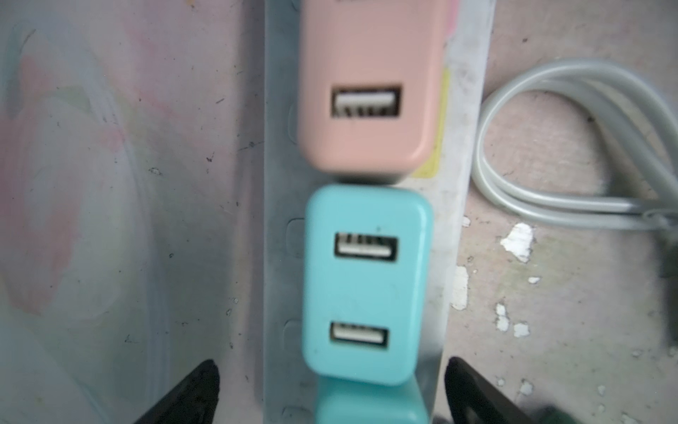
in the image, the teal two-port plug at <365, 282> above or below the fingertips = above
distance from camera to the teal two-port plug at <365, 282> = 1.9 inches
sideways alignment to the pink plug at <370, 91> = 0.3 inches to the right
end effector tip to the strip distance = 2.8 inches
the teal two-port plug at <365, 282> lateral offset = 0.3 inches to the right
